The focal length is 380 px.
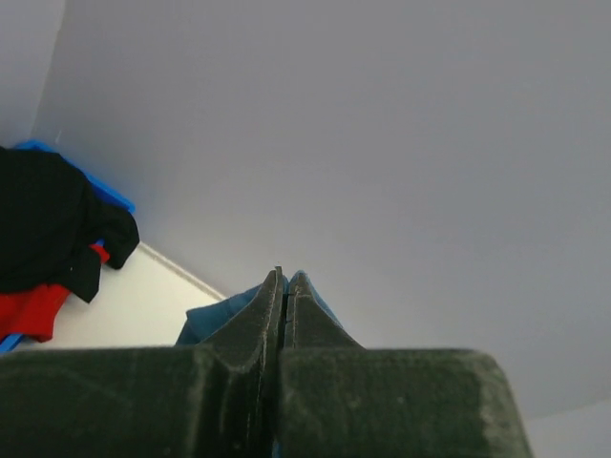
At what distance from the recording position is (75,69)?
542mm

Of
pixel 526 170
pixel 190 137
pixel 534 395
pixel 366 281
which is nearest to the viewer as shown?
pixel 526 170

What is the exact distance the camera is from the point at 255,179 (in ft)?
1.975

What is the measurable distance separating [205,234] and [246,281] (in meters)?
0.134

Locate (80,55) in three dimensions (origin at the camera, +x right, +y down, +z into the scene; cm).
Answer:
(-32.4, -25.4, 52.7)

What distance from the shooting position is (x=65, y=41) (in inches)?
20.36

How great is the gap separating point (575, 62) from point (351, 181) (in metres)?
0.305

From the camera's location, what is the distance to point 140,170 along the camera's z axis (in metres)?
0.637

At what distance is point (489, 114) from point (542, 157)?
99 mm

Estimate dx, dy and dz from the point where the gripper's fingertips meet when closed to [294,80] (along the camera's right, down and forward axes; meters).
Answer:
(-0.011, -0.221, 0.344)

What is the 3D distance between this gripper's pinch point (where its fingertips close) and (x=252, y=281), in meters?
0.627

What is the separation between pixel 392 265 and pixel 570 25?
40.6 centimetres

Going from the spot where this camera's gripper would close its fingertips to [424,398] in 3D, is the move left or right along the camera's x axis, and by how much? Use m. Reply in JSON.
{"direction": "right", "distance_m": 0.016}

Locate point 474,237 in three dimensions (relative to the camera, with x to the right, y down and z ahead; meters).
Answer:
(0.266, 0.006, 0.592)

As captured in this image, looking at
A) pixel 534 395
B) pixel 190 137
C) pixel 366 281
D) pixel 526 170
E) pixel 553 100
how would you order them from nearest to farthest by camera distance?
pixel 553 100, pixel 526 170, pixel 190 137, pixel 366 281, pixel 534 395

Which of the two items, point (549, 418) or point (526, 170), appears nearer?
point (526, 170)

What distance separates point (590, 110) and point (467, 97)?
148mm

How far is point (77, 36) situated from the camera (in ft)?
1.671

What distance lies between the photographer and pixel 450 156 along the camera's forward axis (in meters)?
0.519

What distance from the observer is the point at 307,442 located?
2.9 centimetres

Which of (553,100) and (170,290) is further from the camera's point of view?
(170,290)

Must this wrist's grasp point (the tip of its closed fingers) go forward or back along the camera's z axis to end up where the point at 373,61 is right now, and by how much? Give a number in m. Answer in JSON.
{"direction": "forward", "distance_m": 0.313}

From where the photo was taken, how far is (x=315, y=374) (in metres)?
0.032

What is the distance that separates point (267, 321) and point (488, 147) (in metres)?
0.499

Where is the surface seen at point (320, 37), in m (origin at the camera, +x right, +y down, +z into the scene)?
(0.015, -0.241, 0.457)

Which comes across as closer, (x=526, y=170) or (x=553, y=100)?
(x=553, y=100)

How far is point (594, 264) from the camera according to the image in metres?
0.580
